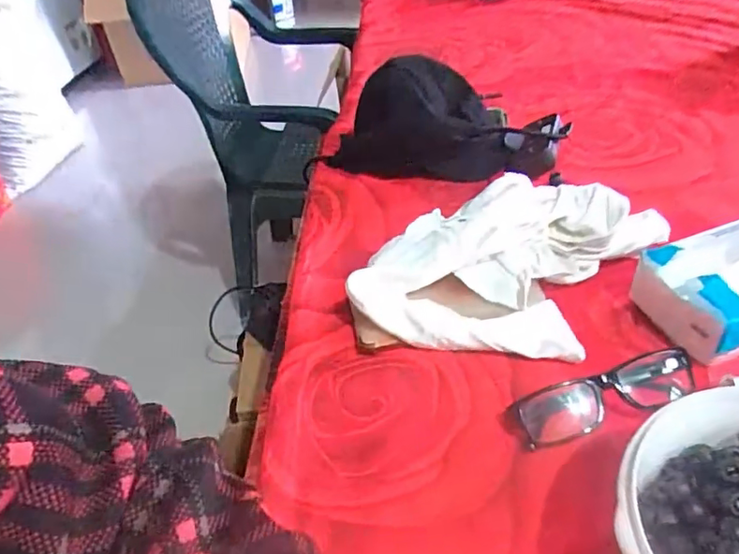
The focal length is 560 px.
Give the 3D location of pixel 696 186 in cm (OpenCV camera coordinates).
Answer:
(35.4, -9.8, 59.5)

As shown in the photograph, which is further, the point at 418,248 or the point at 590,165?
the point at 590,165

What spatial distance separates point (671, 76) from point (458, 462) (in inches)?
29.00

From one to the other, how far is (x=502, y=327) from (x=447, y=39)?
28.58 inches

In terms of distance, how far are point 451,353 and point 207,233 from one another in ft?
5.360

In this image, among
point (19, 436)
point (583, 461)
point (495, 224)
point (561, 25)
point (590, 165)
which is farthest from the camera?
point (561, 25)

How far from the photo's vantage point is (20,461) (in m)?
0.216

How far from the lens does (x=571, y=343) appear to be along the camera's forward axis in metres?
0.422

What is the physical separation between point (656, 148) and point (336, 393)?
500 mm

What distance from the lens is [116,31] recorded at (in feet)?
7.098

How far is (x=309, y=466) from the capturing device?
37.8 cm

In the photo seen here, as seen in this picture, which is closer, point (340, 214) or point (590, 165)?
point (340, 214)

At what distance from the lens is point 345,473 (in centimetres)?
37.1

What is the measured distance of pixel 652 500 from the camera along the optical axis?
303 millimetres

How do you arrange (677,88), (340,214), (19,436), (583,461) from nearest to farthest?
(19,436)
(583,461)
(340,214)
(677,88)

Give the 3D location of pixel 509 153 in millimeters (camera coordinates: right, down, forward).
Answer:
(163, -144, 647)

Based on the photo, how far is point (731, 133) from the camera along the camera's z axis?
0.679 meters

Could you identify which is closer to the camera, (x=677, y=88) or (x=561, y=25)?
(x=677, y=88)

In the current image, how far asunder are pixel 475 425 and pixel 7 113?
6.051 ft

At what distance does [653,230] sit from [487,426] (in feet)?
0.824

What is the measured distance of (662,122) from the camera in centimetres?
71.3

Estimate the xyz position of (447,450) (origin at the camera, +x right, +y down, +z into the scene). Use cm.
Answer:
(5.3, 11.7, 37.8)

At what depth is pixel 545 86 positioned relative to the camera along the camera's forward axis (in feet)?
2.745
